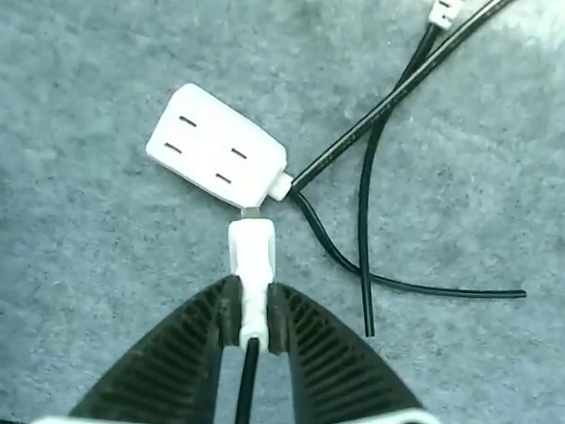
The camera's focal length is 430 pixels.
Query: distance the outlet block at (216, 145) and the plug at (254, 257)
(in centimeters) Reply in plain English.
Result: Looks like 5.0 centimeters.
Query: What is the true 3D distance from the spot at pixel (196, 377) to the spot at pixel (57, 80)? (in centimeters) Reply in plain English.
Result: Roughly 14.2 centimeters.
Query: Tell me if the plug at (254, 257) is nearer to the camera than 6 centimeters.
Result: no
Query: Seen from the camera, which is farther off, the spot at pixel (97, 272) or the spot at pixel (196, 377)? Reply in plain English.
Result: The farther one is the spot at pixel (97, 272).
